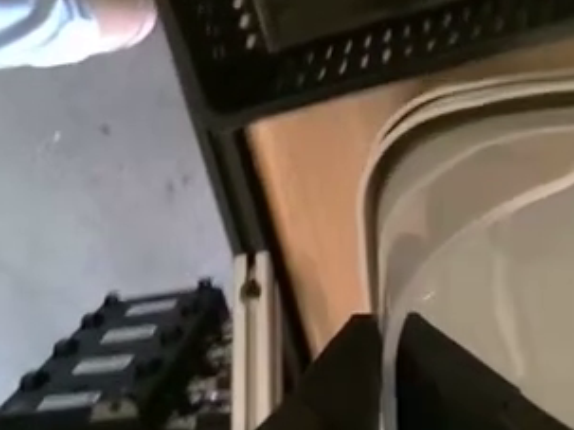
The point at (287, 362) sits 34.2 cm from the camera.
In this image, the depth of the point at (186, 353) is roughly 45.9 cm.
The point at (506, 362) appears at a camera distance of 16.0 cm.
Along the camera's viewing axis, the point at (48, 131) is 133.3 cm out.
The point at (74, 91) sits 129.6 cm from the camera.
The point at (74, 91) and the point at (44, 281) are 45.2 cm apart.
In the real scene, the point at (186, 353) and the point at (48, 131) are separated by 101.0 cm, point to point.
